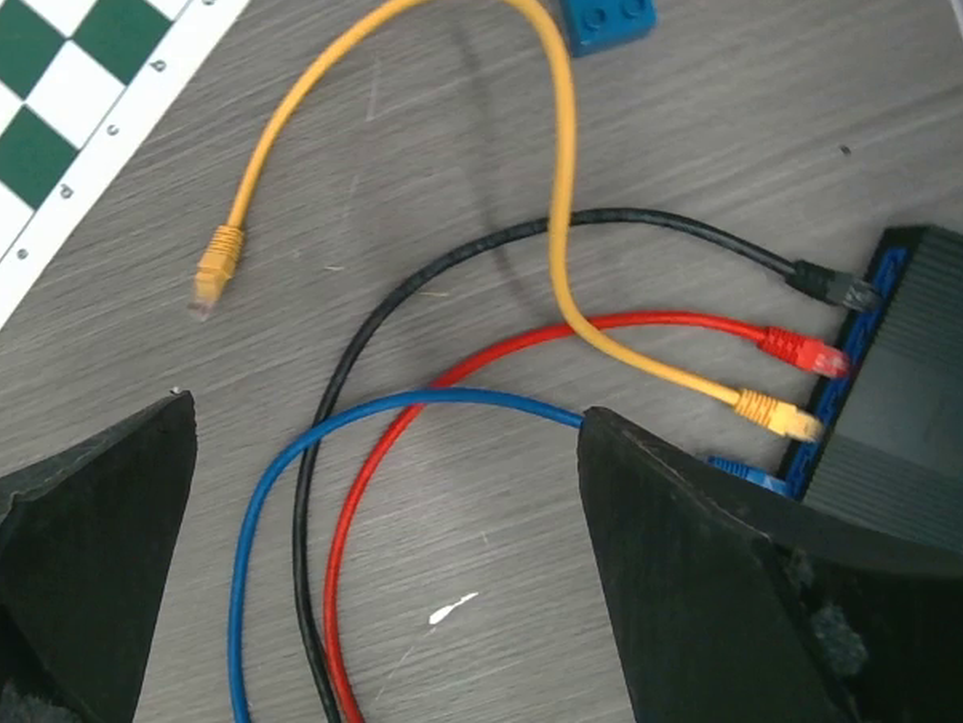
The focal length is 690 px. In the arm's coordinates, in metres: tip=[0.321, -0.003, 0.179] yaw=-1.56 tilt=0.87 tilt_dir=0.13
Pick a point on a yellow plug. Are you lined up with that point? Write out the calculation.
Yellow plug: at (775, 415)
Spot straight below the gripper: (433, 370)
Gap right in the picture ≈ 0.144 m
Gap up in the picture ≈ -0.016 m
Picture right, in the arm's axes = (cos(yaw), sin(yaw)) = (cos(-1.56), sin(-1.56)) = (0.011, -1.000)
Picture up, in the arm's axes = (-sin(yaw), cos(yaw)) = (1.000, 0.011)
Move = gap right × picture right + gap up × picture up = 0.144 × (0.011, -1.000) + (-0.016) × (1.000, 0.011) = (-0.014, -0.144) m
Goal = tip + move = (0.321, -0.003) + (-0.014, -0.144) = (0.307, -0.147) m
Length of the move = √((-0.014)² + (-0.144)²) = 0.145 m
Lined up (within 0.02 m)? 0.145 ≥ 0.02, so no
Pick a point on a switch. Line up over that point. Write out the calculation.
Switch: at (943, 371)
Spot straight below the gripper: (433, 370)
Gap right in the picture ≈ 0.203 m
Gap up in the picture ≈ 0.004 m
Picture right, in the arm's axes = (cos(yaw), sin(yaw)) = (cos(-1.56), sin(-1.56)) = (0.011, -1.000)
Picture up, in the arm's axes = (-sin(yaw), cos(yaw)) = (1.000, 0.011)
Move = gap right × picture right + gap up × picture up = 0.203 × (0.011, -1.000) + 0.004 × (1.000, 0.011) = (0.006, -0.203) m
Goal = tip + move = (0.321, -0.003) + (0.006, -0.203) = (0.327, -0.206) m
Length of the move = √(0.006² + (-0.203)²) = 0.203 m
Lined up before moving (within 0.02 m)? 0.203 ≥ 0.02, so no
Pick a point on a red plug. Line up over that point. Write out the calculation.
Red plug: at (807, 349)
Spot straight below the gripper: (433, 370)
Gap right in the picture ≈ 0.155 m
Gap up in the picture ≈ 0.012 m
Picture right, in the arm's axes = (cos(yaw), sin(yaw)) = (cos(-1.56), sin(-1.56)) = (0.011, -1.000)
Picture up, in the arm's axes = (-sin(yaw), cos(yaw)) = (1.000, 0.011)
Move = gap right × picture right + gap up × picture up = 0.155 × (0.011, -1.000) + 0.012 × (1.000, 0.011) = (0.014, -0.155) m
Goal = tip + move = (0.321, -0.003) + (0.014, -0.155) = (0.335, -0.158) m
Length of the move = √(0.014² + (-0.155)²) = 0.156 m
Lined up before moving (within 0.02 m)? 0.156 ≥ 0.02, so no
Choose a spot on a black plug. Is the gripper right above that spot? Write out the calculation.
Black plug: at (839, 288)
Spot straight below the gripper: (433, 370)
Gap right in the picture ≈ 0.166 m
Gap up in the picture ≈ 0.037 m
Picture right, in the arm's axes = (cos(yaw), sin(yaw)) = (cos(-1.56), sin(-1.56)) = (0.011, -1.000)
Picture up, in the arm's axes = (-sin(yaw), cos(yaw)) = (1.000, 0.011)
Move = gap right × picture right + gap up × picture up = 0.166 × (0.011, -1.000) + 0.037 × (1.000, 0.011) = (0.039, -0.166) m
Goal = tip + move = (0.321, -0.003) + (0.039, -0.166) = (0.360, -0.169) m
Length of the move = √(0.039² + (-0.166)²) = 0.171 m
Lined up (within 0.02 m)? 0.171 ≥ 0.02, so no
